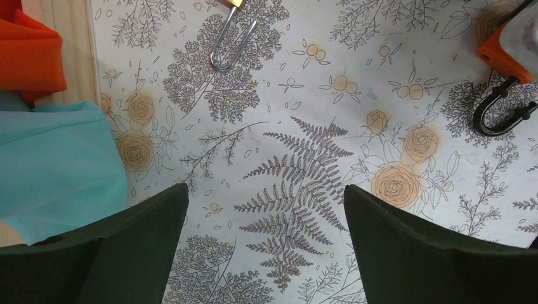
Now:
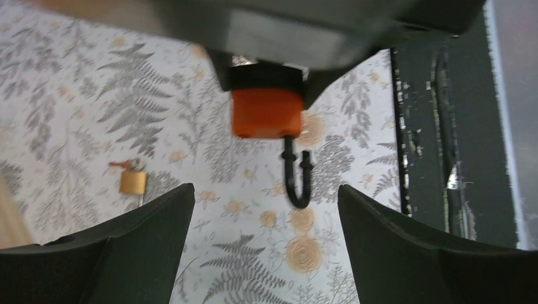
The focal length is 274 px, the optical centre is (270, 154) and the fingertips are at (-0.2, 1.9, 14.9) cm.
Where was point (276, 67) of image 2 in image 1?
out of view
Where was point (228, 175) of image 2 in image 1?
[357, 39]
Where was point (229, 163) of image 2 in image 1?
[366, 23]
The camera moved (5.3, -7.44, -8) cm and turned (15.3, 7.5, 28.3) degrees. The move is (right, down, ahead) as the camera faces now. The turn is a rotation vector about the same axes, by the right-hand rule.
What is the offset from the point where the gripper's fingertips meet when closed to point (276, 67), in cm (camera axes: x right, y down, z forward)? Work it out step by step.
In image 1: out of view, so can't triangulate
Estimated depth ≈ 16.2 cm
Right of the camera = (x − centre x) × depth ÷ focal length = (276 − 270) × 16.2 ÷ 274 = 0.4 cm
Down from the camera = (y − centre y) × depth ÷ focal length = (67 − 154) × 16.2 ÷ 274 = -5.1 cm
From the fingertips = (right, down, depth) − fingertips = (0.4, -5.1, 16.2) − (-0.2, 1.9, 14.9) = (0.6, -7.0, 1.3) cm
Is that point where the fingertips would close? no
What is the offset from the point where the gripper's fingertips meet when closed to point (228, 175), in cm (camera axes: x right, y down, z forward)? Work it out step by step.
In image 1: (357, 39)
Lens distortion: small
Corrected for the turn = (357, 39) rotated by (-15.3, -7.5, -28.3) degrees = (274, 101)
Shift in y = 101 − 175 = -74 px
Pixels from centre = 101 − 154 = -53 px
Depth = (focal length × move down − pixels from centre × move ahead) ÷ shift = (274 × (-7.44) − (-53) × (-8)) ÷ (-74) = (-2038.56 − 424) ÷ (-74) = -2462.56 ÷ (-74) = 33.3 cm
Right of the camera = (x − centre x) × depth ÷ focal length = (228 − 270) × 33.3 ÷ 274 = -5.1 cm
Down from the camera = (y − centre y) × depth ÷ focal length = (175 − 154) × 33.3 ÷ 274 = 2.6 cm
From the fingertips = (right, down, depth) − fingertips = (-5.1, 2.6, 33.3) − (-0.2, 1.9, 14.9) = (-4.9, 0.7, 18.4) cm
Is that point where the fingertips would close? no
